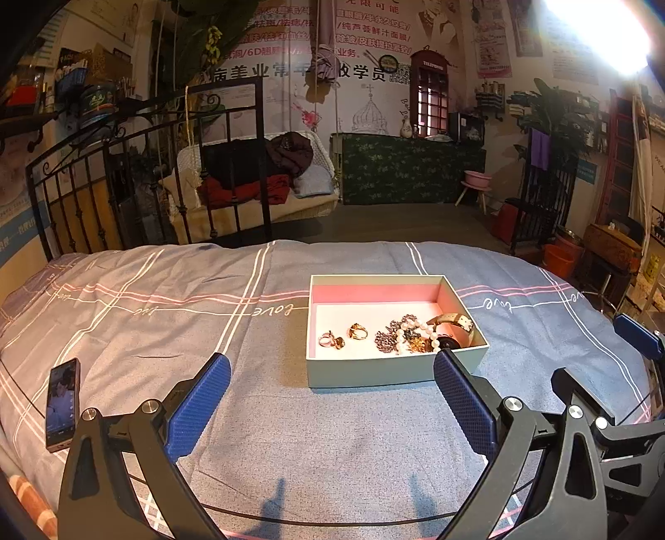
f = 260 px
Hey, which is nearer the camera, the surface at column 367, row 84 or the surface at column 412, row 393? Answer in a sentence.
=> The surface at column 412, row 393 is nearer the lens.
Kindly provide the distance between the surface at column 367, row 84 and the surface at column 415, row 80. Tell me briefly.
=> Looks like 0.64 meters.
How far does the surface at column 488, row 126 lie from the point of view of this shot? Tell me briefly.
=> Estimated at 2.40 meters.
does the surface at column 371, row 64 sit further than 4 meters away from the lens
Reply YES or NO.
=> NO
